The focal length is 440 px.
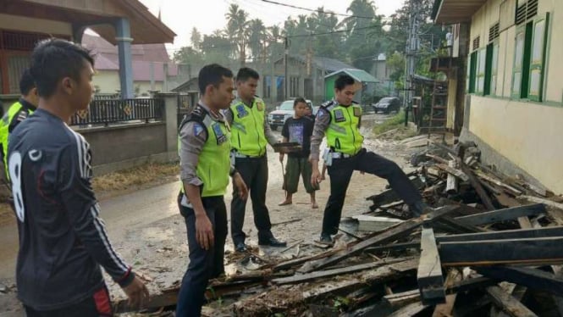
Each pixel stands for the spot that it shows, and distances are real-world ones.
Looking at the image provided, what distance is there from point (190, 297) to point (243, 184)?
1185 mm

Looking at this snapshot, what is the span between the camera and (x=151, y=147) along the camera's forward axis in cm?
1162

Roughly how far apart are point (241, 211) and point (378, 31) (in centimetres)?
5653

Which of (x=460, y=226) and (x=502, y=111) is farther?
(x=502, y=111)

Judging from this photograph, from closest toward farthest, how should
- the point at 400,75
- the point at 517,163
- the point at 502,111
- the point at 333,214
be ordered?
1. the point at 333,214
2. the point at 517,163
3. the point at 502,111
4. the point at 400,75

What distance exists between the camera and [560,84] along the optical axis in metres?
5.17

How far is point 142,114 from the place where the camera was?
37.8 ft

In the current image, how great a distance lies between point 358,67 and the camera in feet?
227

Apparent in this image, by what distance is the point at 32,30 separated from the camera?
12.0 m

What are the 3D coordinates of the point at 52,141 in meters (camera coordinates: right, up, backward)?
(-0.93, 0.07, -1.79)

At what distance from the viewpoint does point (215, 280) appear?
404cm

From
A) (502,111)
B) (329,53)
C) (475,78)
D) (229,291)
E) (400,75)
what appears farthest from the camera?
(329,53)

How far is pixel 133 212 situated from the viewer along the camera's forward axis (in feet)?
24.4

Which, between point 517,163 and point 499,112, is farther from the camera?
point 499,112

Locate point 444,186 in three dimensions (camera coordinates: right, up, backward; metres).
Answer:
(2.35, -0.41, -6.34)

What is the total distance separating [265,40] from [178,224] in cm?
4151

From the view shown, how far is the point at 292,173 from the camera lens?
24.7ft

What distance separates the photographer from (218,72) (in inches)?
137

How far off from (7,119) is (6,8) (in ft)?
31.3

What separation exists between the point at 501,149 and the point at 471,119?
4.16 m

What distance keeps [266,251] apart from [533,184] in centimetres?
365

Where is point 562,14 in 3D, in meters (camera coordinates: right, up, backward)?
(3.32, 1.70, -5.21)

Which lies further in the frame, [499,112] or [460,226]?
[499,112]
